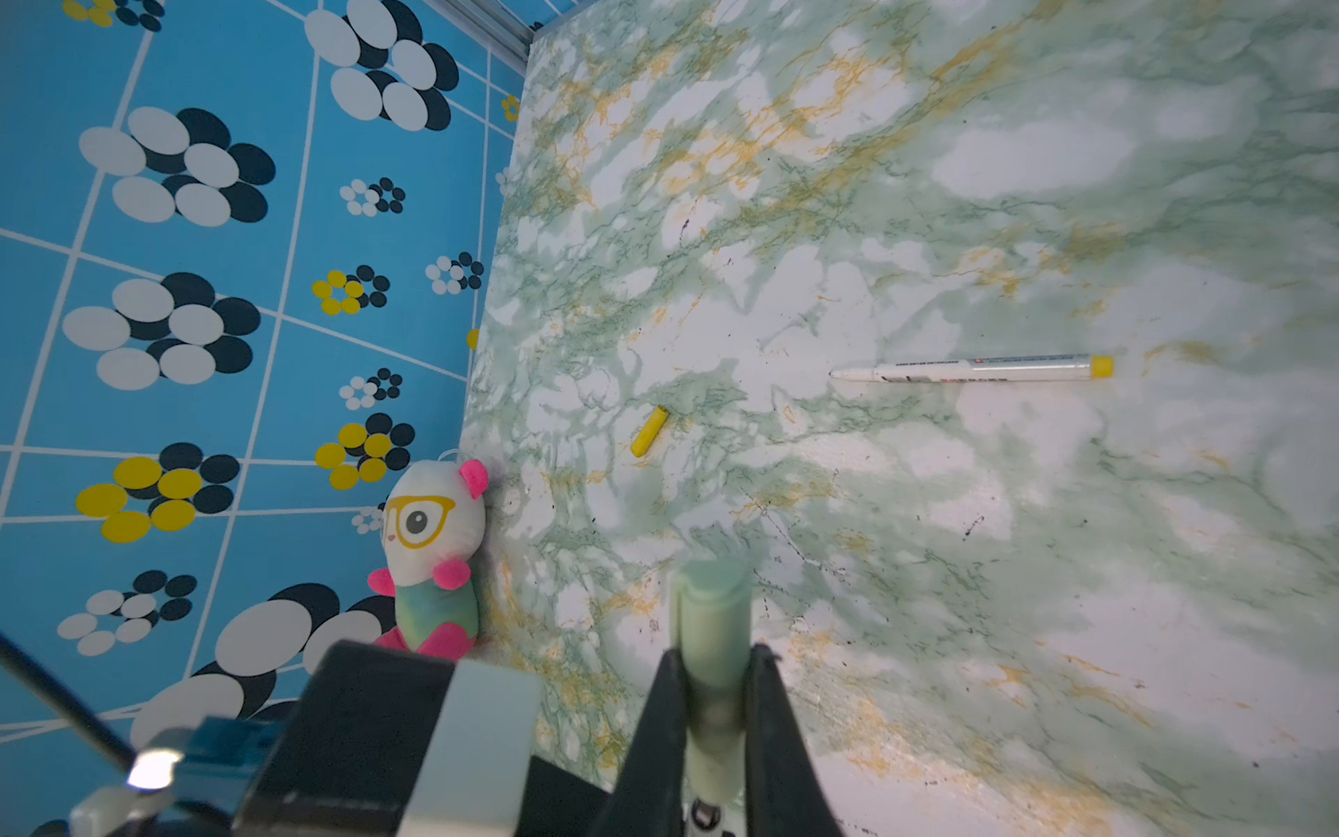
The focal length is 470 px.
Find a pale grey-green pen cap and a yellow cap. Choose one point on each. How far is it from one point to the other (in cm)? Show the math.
Pale grey-green pen cap: pixel (710, 609), depth ~ 8.6 cm
Yellow cap: pixel (648, 430), depth ~ 36.0 cm
Gap across the image ~ 4.3 cm
Depth gap = 36.0 - 8.6 = 27.4 cm
Straight-line distance = sqrt(gap across the image**2 + depth gap**2) = sqrt(4.3**2 + 27.4**2) = 27.7 cm
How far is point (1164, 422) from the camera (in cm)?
19.4
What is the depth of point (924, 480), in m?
0.246
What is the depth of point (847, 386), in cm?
27.8
